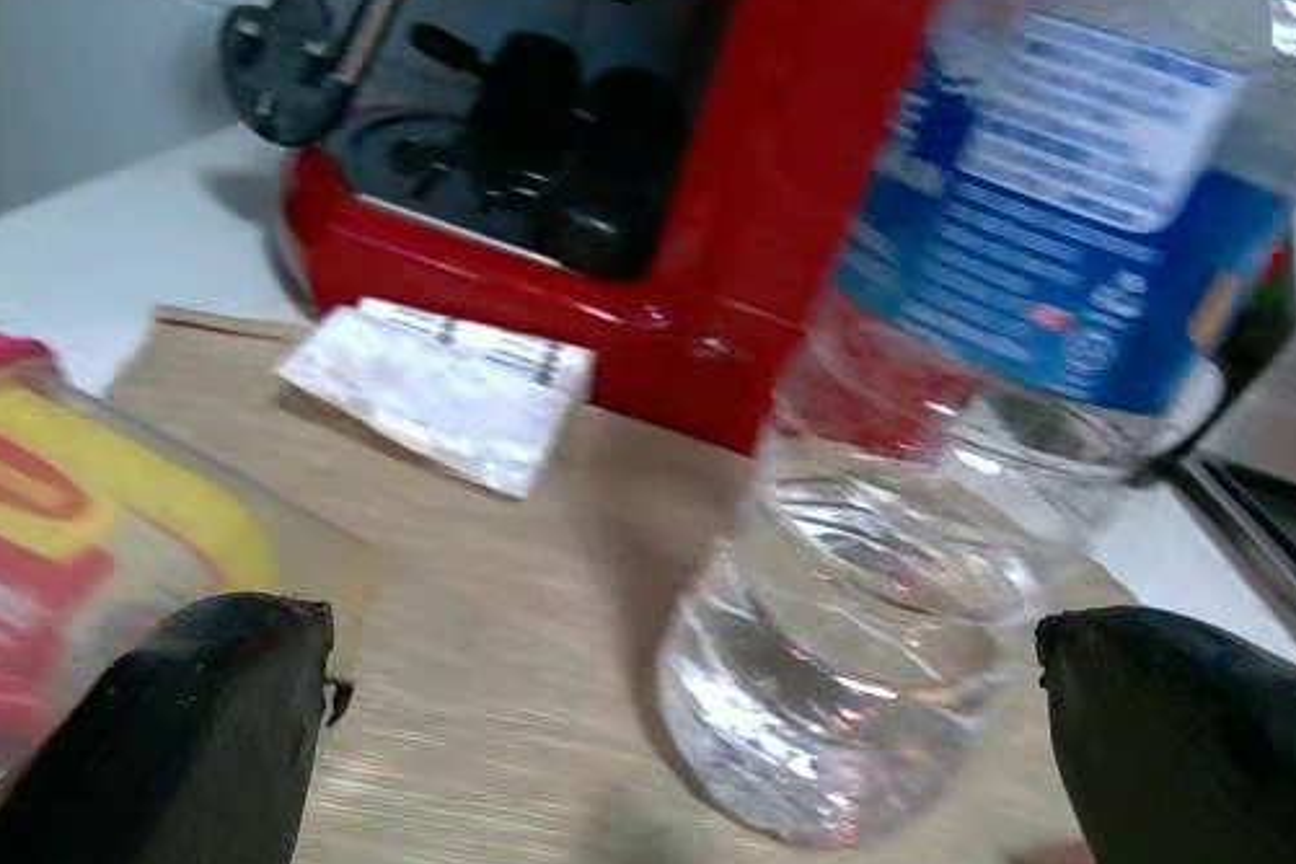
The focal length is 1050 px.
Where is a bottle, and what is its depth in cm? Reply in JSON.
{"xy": [1118, 115], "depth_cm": 13.7}
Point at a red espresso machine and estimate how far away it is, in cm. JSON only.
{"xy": [694, 337], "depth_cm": 34.1}
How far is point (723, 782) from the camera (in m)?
0.204
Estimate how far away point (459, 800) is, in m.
0.194
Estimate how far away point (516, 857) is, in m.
0.187
